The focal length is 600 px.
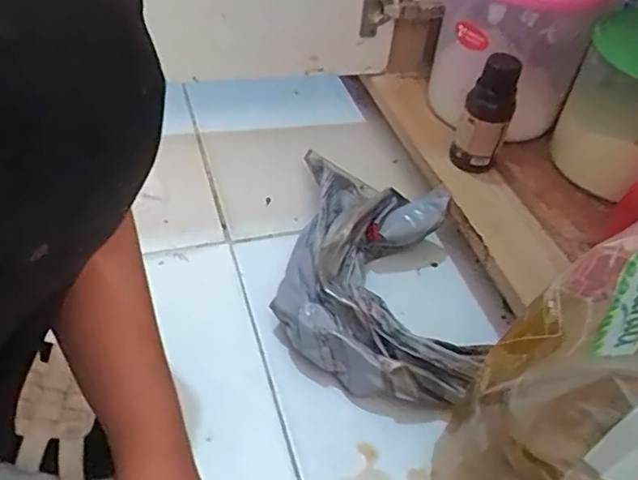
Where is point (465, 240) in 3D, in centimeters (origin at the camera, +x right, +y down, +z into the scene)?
(14.2, 0.0, 57.6)

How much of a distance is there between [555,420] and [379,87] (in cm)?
52.9

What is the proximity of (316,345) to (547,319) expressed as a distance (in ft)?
0.661

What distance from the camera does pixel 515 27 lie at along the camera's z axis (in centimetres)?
57.1

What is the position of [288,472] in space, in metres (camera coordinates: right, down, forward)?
(-0.023, 0.177, 0.457)

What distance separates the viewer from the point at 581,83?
61.8 cm

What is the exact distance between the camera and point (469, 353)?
47.5cm

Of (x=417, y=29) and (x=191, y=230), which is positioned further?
(x=417, y=29)

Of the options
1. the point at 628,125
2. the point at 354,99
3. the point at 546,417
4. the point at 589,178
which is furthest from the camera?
the point at 354,99

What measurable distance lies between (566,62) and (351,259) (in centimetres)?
32.9

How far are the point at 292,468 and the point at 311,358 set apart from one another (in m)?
0.088

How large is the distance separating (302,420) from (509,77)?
346 mm

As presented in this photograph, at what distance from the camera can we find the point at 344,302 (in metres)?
0.518

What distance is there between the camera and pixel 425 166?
630 millimetres

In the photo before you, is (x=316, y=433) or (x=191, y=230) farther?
(x=191, y=230)

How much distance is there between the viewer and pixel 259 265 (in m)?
0.597

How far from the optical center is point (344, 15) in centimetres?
68.4

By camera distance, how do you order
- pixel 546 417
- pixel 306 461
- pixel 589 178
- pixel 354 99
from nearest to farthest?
pixel 546 417 → pixel 306 461 → pixel 589 178 → pixel 354 99

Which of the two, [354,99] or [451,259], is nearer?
[451,259]

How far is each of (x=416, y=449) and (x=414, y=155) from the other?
0.317 metres

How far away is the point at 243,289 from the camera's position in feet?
1.893

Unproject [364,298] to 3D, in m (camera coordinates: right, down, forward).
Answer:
(0.040, 0.051, 0.523)

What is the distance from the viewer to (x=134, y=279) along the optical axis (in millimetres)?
342
